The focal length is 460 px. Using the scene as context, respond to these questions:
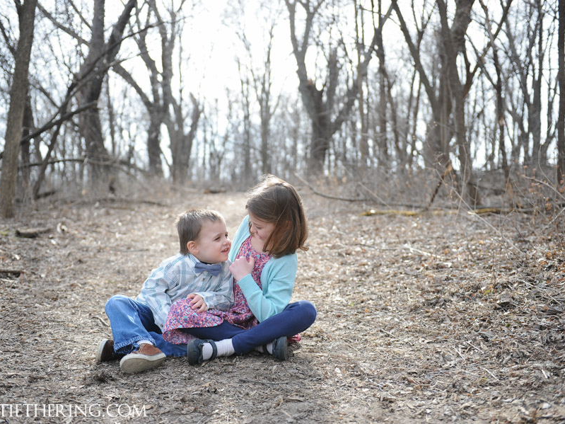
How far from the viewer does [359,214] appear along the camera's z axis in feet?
26.1

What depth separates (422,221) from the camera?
6.35 meters

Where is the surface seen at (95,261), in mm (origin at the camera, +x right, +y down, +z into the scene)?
(-2141, 565, 5238)

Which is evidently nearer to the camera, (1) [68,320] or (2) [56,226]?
(1) [68,320]

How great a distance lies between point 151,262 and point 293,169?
41.6 ft

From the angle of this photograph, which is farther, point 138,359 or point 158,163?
point 158,163

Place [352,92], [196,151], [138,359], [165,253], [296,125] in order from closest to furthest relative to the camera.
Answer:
[138,359] → [165,253] → [352,92] → [296,125] → [196,151]

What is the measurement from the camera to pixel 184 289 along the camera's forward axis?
2.75 metres

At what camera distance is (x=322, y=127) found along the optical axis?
1624 cm

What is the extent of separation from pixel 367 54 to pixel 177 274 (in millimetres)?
10601

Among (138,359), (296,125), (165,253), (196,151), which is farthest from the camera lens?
(196,151)

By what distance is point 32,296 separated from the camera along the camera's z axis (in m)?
3.72

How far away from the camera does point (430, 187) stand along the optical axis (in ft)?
26.0

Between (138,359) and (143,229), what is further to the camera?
(143,229)

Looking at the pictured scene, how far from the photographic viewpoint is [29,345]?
2.78m

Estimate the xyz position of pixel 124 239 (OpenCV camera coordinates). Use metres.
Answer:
(-2.33, 0.41, 6.74)

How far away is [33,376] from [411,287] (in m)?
2.77

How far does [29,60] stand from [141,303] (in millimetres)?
4981

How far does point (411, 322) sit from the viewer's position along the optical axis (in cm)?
316

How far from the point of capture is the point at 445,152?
22.9 feet

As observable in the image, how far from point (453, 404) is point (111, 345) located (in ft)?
5.88

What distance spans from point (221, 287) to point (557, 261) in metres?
2.40

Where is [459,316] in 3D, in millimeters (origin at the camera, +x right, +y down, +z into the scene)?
(1168, 684, 3049)
